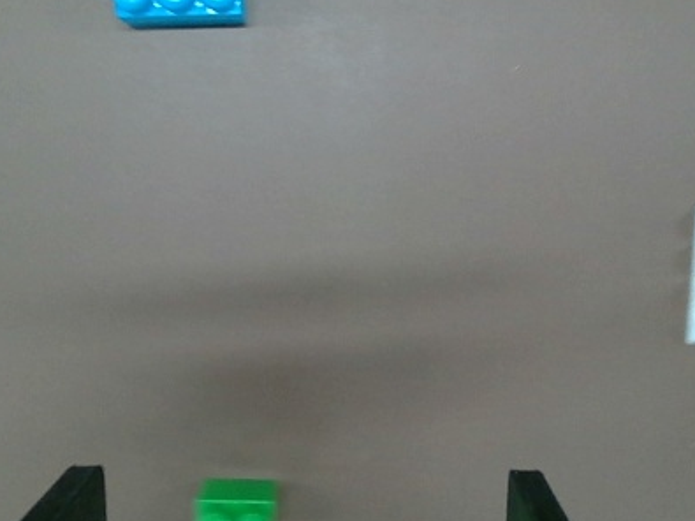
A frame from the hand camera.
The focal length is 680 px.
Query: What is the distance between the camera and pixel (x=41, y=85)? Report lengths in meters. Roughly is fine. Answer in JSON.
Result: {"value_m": 0.55}
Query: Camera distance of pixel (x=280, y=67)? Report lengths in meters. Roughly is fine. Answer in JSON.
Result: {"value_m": 0.56}
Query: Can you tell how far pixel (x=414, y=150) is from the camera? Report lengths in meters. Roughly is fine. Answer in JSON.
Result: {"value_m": 0.57}
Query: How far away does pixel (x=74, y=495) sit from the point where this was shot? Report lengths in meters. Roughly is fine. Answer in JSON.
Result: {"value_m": 0.14}
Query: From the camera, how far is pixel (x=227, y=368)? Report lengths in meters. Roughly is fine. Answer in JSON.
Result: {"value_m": 0.60}
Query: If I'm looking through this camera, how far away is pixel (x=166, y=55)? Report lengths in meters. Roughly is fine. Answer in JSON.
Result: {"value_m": 0.55}
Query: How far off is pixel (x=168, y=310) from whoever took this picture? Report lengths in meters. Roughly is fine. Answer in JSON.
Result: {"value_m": 0.59}
